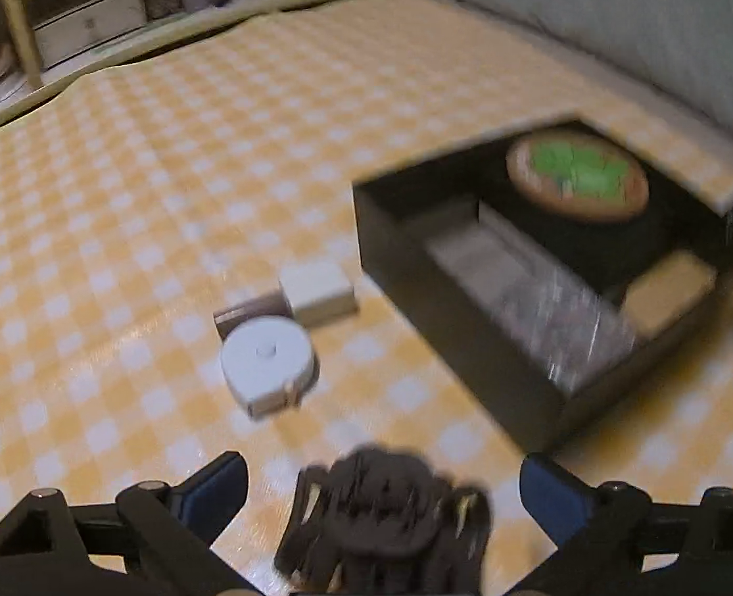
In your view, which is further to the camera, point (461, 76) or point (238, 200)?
point (461, 76)

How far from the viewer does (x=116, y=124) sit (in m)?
0.45

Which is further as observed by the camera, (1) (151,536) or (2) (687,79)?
(2) (687,79)

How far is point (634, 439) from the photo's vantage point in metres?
0.23

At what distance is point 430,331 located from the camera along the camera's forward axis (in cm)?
27.4

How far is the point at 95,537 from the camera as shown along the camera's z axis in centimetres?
8.0

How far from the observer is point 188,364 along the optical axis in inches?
11.00

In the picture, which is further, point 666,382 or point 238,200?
point 238,200

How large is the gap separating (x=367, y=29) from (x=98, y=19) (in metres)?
0.41

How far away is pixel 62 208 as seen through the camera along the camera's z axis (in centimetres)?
37.3

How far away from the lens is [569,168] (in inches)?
11.99

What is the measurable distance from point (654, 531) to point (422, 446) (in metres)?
0.17

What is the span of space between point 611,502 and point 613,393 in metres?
0.15

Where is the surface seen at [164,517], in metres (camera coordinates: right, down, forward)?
(-0.039, 0.041, 0.081)

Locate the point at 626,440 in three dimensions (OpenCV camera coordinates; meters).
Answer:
(0.141, 0.075, 0.230)

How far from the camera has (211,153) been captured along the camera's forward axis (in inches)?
16.50

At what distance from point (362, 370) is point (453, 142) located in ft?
0.82
